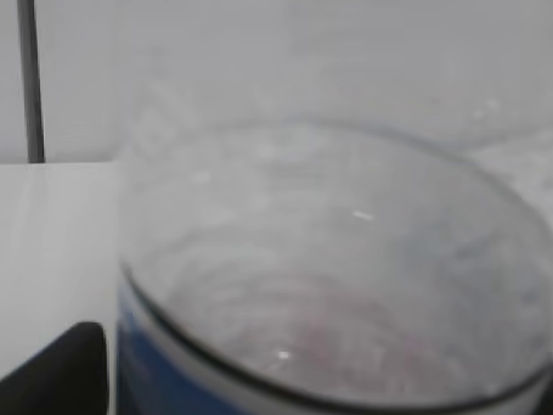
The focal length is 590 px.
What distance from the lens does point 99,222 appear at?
0.294 meters

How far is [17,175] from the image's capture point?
0.315 m

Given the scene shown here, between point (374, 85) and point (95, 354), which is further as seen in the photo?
point (374, 85)

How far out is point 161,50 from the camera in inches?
12.77

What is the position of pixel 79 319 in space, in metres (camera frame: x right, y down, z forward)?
(-0.076, 0.043, 0.235)

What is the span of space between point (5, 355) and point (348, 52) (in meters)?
0.251

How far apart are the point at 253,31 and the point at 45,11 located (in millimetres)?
108

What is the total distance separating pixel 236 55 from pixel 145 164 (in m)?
0.081

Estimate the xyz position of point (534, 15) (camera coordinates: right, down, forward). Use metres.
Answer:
(0.172, -0.128, 0.396)

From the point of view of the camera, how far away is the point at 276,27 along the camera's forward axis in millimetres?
339

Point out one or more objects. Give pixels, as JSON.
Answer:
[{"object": "bottle", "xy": [337, 287]}]

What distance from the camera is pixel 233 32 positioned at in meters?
0.332

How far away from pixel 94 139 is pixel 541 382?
0.290 metres

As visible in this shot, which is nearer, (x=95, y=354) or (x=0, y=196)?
(x=95, y=354)

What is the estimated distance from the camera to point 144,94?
33.5cm

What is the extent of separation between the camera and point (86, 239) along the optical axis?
28.0cm

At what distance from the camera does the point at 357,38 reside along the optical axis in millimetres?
360
